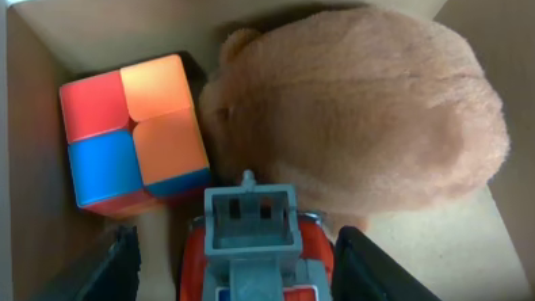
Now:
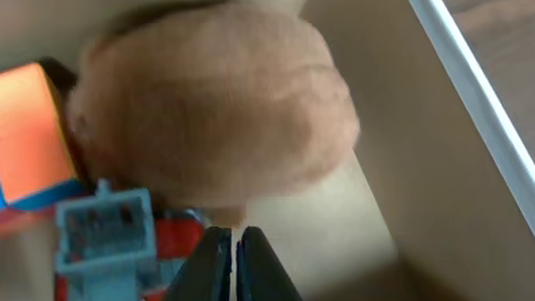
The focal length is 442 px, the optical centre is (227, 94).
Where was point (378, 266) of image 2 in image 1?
out of view
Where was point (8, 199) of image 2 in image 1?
[146, 182]
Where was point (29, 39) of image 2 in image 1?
[170, 32]
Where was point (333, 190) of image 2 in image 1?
[459, 212]
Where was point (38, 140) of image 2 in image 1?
[175, 128]
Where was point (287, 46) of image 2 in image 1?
[442, 52]
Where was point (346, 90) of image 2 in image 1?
[499, 104]
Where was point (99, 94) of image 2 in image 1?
[244, 87]
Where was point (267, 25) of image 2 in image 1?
[419, 29]
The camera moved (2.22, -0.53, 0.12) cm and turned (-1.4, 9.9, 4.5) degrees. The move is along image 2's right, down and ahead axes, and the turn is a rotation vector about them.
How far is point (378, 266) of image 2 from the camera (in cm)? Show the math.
Match in image 1: out of view, so can't triangulate
Depth by eye ~ 20.7 cm
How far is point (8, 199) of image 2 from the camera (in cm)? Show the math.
Match in image 1: (146, 182)
Lens distortion: small
Corrected for the turn = (146, 182) rotated by (1.4, -9.9, -4.5) degrees = (72, 184)
Disparity in x = 72 - 8 = 64 px
Pixels from centre = 72 - 227 = -155 px
Depth = (focal length * move right - pixels from centre * move ahead) / disparity = (442 * 2.22 - (-155) * 0.12) / 64 = (981.24 - (-18.6)) / 64 = 999.84 / 64 = 15.6 cm
